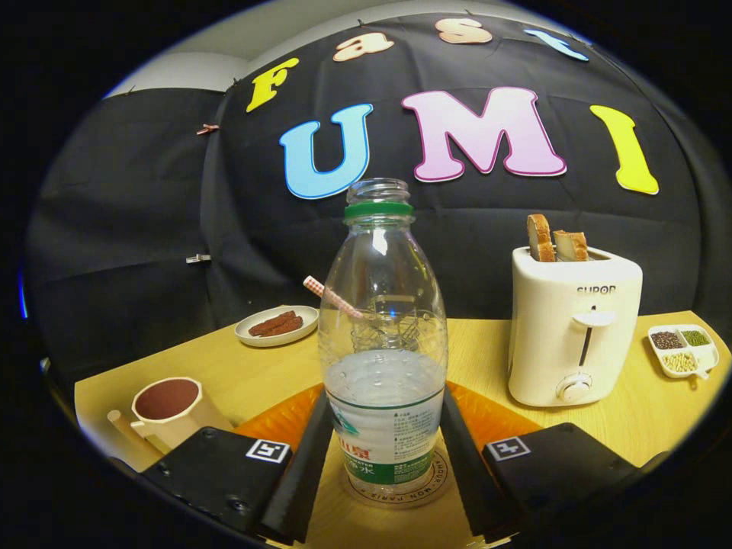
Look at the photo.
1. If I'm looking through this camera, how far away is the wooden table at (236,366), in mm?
roughly 372 millimeters
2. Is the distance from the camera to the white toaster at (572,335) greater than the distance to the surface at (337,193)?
no
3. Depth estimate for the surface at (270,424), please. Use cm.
roughly 9.0 centimeters
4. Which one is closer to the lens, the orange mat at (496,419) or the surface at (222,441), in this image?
the surface at (222,441)
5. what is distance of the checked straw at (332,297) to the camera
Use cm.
roughly 10.5 centimeters
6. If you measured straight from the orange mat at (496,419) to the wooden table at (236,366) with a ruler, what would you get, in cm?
roughly 42.3 centimeters
